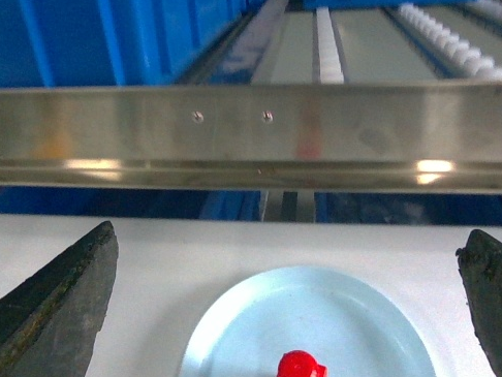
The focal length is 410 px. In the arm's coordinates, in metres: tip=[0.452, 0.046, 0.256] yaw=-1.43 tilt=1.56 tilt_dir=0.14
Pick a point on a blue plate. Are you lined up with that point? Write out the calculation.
Blue plate: at (327, 311)
Going straight down, the gripper lands: below the picture
Offset right in the picture ≈ 0.034 m
Offset up in the picture ≈ 0.156 m
Picture right, in the arm's axes = (cos(yaw), sin(yaw)) = (cos(-1.43), sin(-1.43)) = (0.140, -0.990)
Picture up, in the arm's axes = (-sin(yaw), cos(yaw)) = (0.990, 0.140)
Move = offset right * picture right + offset up * picture up = 0.034 * (0.140, -0.990) + 0.156 * (0.990, 0.140) = (0.159, -0.012) m
Target = tip + move = (0.452, 0.046) + (0.159, -0.012) = (0.611, 0.034) m
Length of the move = sqrt(0.159^2 + (-0.012)^2) = 0.159 m
Lined up (within 0.02 m)? 0.159 >= 0.02, so no
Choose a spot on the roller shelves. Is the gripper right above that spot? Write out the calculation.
Roller shelves: at (369, 123)
Going straight down, the gripper lands: below the picture
Offset right in the picture ≈ 0.075 m
Offset up in the picture ≈ 0.223 m
Picture right, in the arm's axes = (cos(yaw), sin(yaw)) = (cos(-1.43), sin(-1.43)) = (0.140, -0.990)
Picture up, in the arm's axes = (-sin(yaw), cos(yaw)) = (0.990, 0.140)
Move = offset right * picture right + offset up * picture up = 0.075 * (0.140, -0.990) + 0.223 * (0.990, 0.140) = (0.231, -0.043) m
Target = tip + move = (0.452, 0.046) + (0.231, -0.043) = (0.683, 0.003) m
Length of the move = sqrt(0.231^2 + (-0.043)^2) = 0.235 m
Lined up (within 0.02 m)? 0.235 >= 0.02, so no
